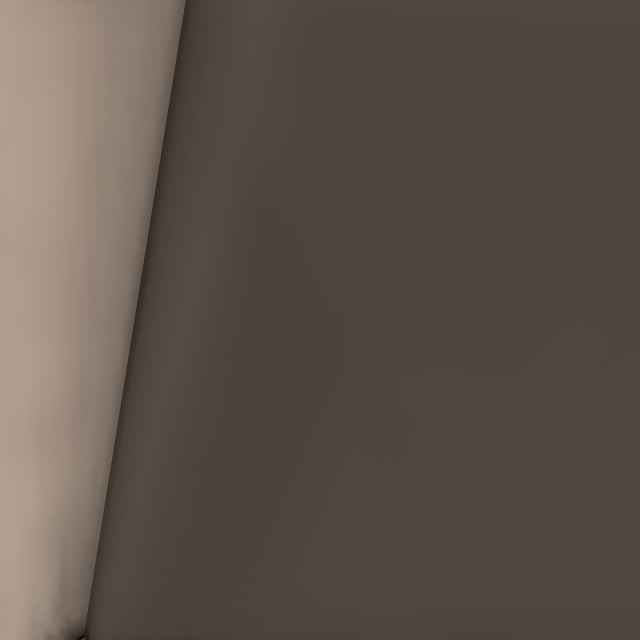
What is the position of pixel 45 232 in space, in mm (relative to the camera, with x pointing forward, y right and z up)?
(144, -95, 30)

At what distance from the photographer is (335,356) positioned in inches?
3.76

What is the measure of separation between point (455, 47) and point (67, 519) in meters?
0.355

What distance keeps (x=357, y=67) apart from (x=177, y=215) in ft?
0.291

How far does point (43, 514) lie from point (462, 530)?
297 millimetres

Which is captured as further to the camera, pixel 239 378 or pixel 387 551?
pixel 239 378

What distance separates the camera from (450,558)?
8.0 centimetres

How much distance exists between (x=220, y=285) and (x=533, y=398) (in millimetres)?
95

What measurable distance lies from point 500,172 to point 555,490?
0.049 meters

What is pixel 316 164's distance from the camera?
0.298ft

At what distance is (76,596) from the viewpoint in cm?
41.3

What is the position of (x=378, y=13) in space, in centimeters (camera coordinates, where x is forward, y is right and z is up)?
(7.4, 1.0, 5.4)

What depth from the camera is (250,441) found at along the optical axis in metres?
0.131

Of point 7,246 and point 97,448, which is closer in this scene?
point 7,246

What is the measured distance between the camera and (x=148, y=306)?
7.10 inches

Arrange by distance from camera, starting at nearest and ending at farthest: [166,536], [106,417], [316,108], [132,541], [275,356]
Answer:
[316,108] → [275,356] → [166,536] → [106,417] → [132,541]

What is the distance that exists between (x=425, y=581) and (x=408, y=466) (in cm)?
2.4

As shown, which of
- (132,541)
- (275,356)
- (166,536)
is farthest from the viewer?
(132,541)

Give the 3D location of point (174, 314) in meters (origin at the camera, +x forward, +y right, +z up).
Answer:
(0.161, -0.056, 0.002)

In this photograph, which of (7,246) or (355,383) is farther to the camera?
(7,246)

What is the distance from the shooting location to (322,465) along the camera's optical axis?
0.105 metres

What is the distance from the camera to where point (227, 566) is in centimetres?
15.9

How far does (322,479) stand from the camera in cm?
10.6
